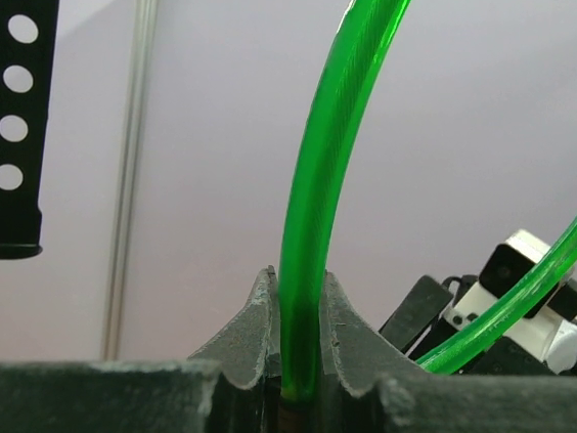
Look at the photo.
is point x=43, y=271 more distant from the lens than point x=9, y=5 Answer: Yes
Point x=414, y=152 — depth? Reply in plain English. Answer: The estimated depth of point x=414, y=152 from the camera is 781 millimeters.
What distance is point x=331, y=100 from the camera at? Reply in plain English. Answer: By my estimate, point x=331, y=100 is 101 millimeters from the camera.
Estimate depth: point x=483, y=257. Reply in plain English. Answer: In this image, the depth of point x=483, y=257 is roughly 747 millimeters.
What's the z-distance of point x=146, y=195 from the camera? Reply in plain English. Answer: Point x=146, y=195 has a depth from the camera of 977 millimeters.
